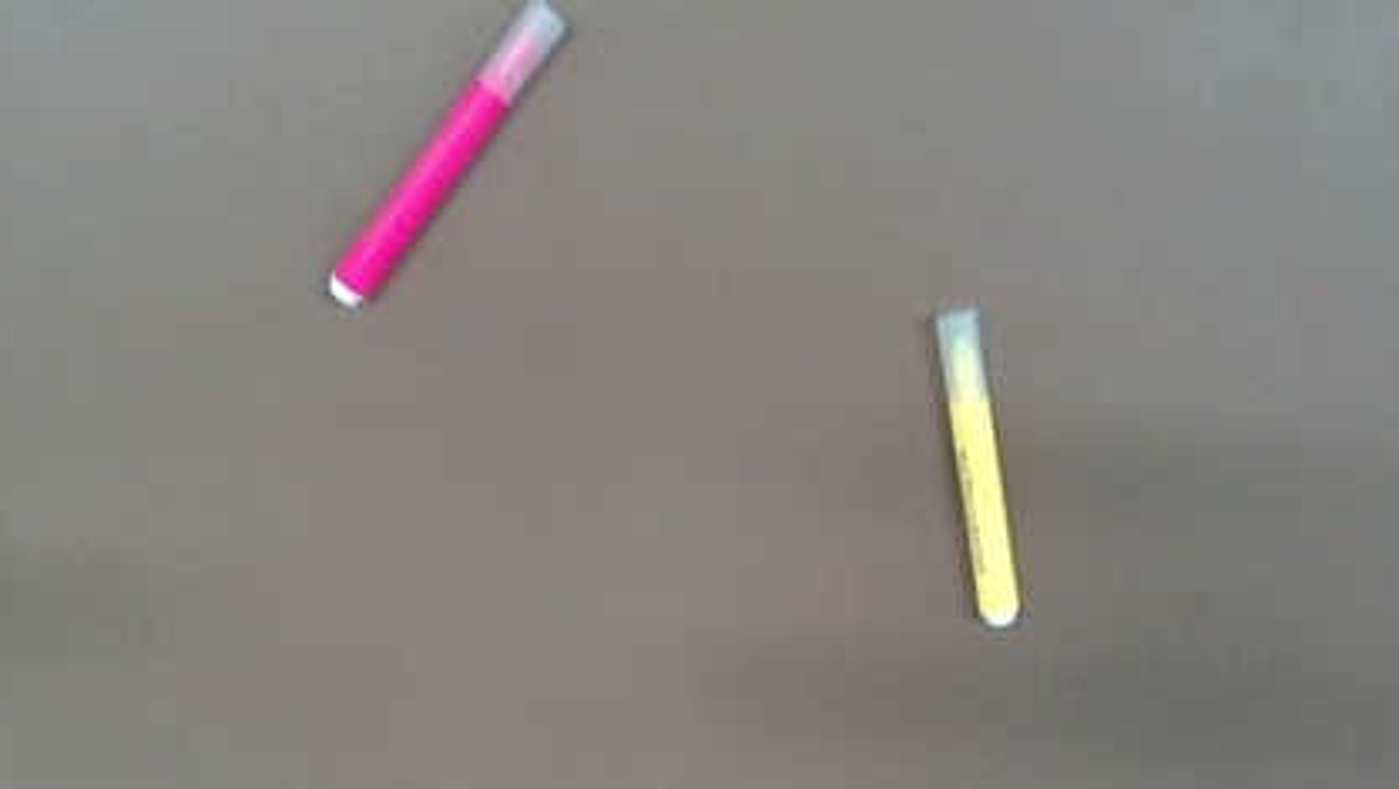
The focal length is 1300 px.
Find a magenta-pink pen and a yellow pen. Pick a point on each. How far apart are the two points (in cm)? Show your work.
Magenta-pink pen: pixel (481, 109), depth ≈ 48.2 cm
Yellow pen: pixel (957, 330), depth ≈ 51.0 cm
Gap in the image plane ≈ 20.0 cm
Depth gap = 51.0 − 48.2 = 2.8 cm
Straight-line distance = √(gap in the image plane² + depth gap²) = √(20.0² + 2.8²) = 20.2 cm
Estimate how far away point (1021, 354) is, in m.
0.517
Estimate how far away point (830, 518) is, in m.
0.542
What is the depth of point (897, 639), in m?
0.560
